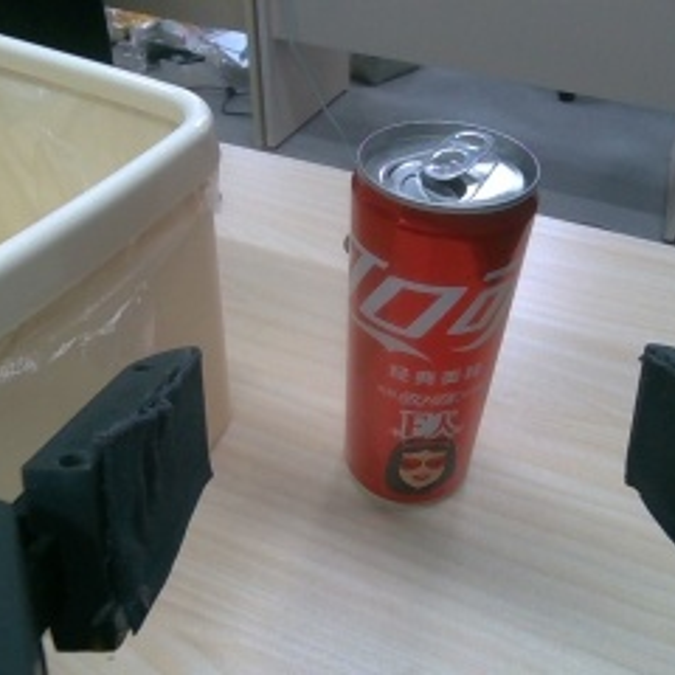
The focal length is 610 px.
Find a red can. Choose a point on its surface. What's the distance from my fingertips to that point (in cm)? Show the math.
Where the fingertips would meet: at (410, 373), depth ≈ 11.2 cm
Red can: at (440, 310), depth ≈ 18.4 cm
Forward = object depth - fingertip depth = 18.4 - 11.2 = 7.2 cm
Right of the fingertips ≈ 1.5 cm
Down from the fingertips ≈ -1.4 cm
Distance = √(forward² + right² + down²) = √(7.2² + 1.5² + (-1.4)²) = 7.5 cm
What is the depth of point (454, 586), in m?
0.238
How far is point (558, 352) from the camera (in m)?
0.334
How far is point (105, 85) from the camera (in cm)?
21.8
